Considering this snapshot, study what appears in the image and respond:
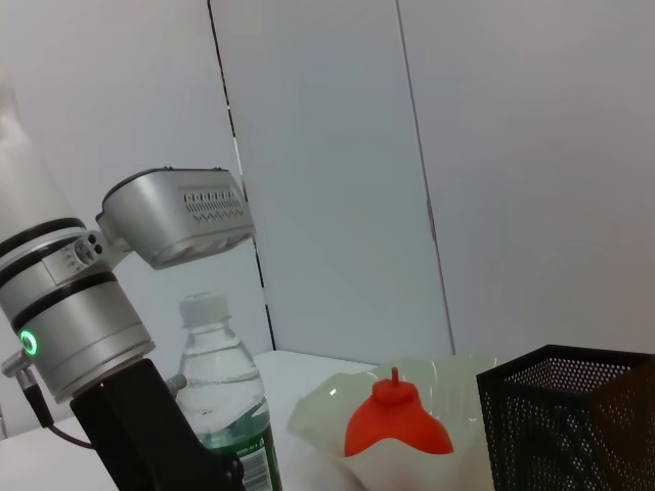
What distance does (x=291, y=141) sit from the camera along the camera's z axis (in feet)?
2.921

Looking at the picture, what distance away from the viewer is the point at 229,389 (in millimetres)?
409

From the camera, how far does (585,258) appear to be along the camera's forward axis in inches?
22.30

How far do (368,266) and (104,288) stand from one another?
1.650 ft

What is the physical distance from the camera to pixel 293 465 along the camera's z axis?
0.559 metres

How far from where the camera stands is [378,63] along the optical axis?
723 mm

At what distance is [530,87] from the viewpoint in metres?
0.576

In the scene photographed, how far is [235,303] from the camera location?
1.007m

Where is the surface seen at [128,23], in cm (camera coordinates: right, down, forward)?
(-30.0, -32.8, 91.3)

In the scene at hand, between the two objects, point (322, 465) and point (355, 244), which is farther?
point (355, 244)

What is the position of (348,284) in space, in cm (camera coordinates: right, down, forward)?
(2.0, 5.2, 85.1)

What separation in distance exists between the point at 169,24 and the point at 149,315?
1.452 ft

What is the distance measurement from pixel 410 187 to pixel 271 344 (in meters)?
0.444

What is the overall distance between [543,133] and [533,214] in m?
0.077

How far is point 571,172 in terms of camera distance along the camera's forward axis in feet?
1.840

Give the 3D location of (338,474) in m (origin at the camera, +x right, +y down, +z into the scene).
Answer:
(0.003, 0.190, 0.522)

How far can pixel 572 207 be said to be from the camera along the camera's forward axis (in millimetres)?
567

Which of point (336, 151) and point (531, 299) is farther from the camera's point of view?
point (336, 151)

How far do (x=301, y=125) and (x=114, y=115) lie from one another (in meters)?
0.274

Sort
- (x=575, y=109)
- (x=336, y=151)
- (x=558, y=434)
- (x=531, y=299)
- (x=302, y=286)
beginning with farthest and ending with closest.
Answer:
(x=302, y=286), (x=336, y=151), (x=531, y=299), (x=575, y=109), (x=558, y=434)

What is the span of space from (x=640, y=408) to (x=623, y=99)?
0.285 metres

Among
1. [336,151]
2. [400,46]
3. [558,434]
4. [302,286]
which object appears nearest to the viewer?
[558,434]

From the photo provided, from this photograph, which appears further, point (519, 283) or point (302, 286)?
point (302, 286)
